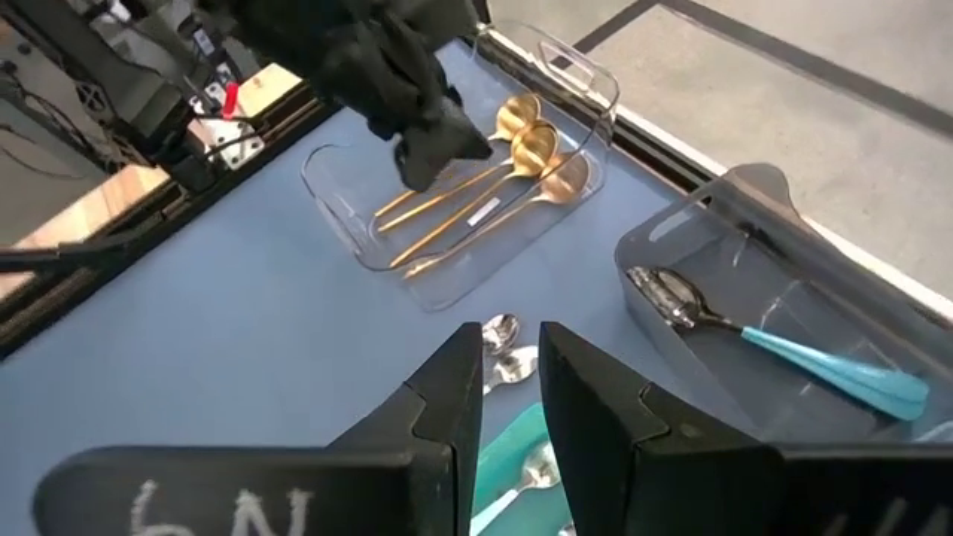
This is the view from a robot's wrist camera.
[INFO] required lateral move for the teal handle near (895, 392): right
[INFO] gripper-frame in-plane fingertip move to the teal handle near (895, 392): right by 27 centimetres, down by 13 centimetres
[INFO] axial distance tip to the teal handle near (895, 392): 17 centimetres
